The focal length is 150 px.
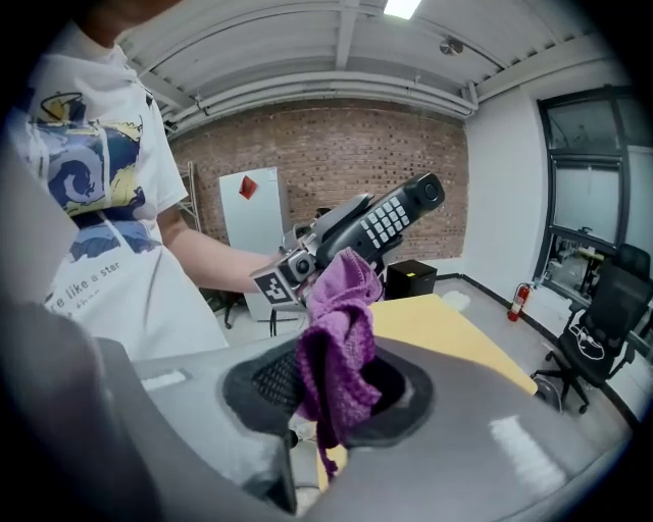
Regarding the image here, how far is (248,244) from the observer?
1283 millimetres

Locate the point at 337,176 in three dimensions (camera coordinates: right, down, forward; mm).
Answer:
(61, -981, 1723)

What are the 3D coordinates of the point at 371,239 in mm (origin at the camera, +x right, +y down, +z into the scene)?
(46, -22, 172)

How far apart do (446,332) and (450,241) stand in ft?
7.240

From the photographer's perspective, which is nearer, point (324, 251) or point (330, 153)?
point (324, 251)

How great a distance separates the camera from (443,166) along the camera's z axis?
169.1cm

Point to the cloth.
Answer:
(342, 336)

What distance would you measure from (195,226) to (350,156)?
2.255 m

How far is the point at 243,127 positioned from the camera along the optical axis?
4.704 feet

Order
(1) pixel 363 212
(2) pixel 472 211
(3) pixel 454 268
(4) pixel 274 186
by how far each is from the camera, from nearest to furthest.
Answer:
1. (1) pixel 363 212
2. (4) pixel 274 186
3. (2) pixel 472 211
4. (3) pixel 454 268

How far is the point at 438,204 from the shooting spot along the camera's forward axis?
0.167 metres

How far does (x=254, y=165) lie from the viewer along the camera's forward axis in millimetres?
1610

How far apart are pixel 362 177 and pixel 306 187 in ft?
2.276

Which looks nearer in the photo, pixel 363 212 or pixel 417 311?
pixel 363 212

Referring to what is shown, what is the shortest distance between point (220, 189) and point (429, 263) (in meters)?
2.761

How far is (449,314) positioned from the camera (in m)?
0.554

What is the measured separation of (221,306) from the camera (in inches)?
69.51

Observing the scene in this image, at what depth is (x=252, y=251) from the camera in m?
1.307
